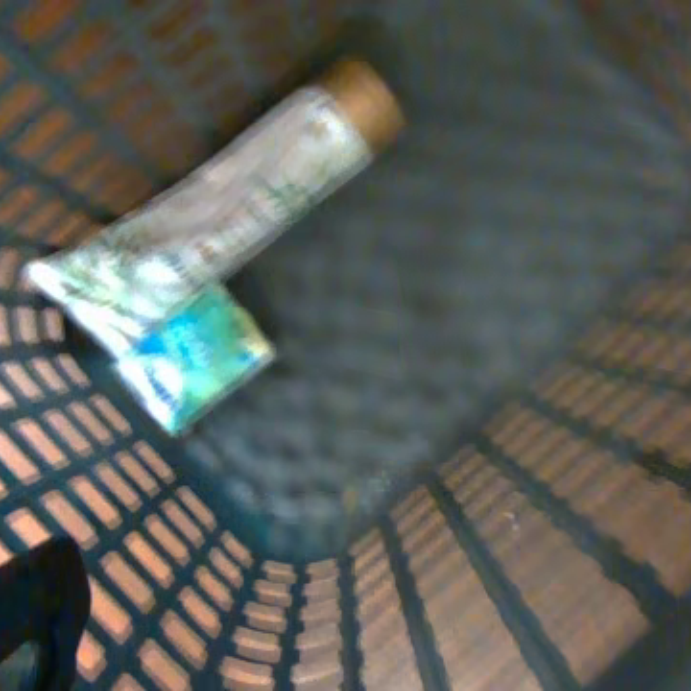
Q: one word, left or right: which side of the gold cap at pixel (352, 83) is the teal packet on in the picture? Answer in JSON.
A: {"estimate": "left"}
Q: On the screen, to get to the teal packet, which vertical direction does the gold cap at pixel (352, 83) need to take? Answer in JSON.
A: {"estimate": "down"}
